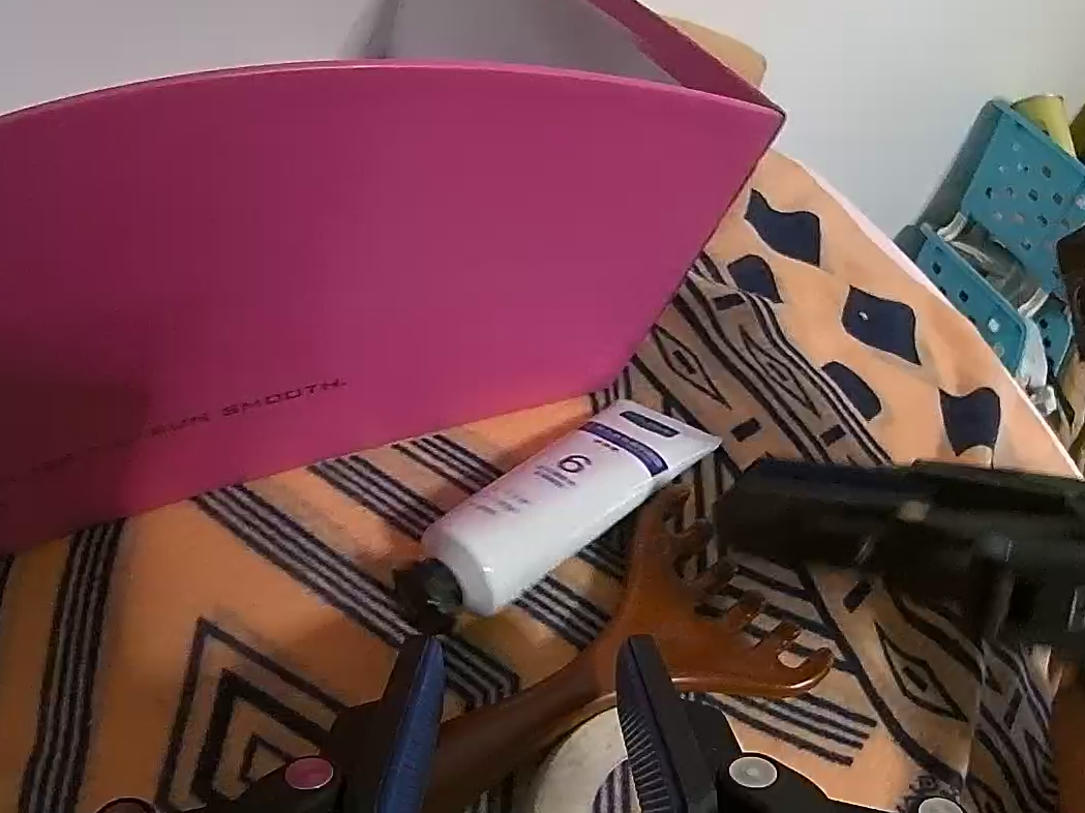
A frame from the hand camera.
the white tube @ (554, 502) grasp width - 0.025 m
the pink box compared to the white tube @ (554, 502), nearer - the pink box
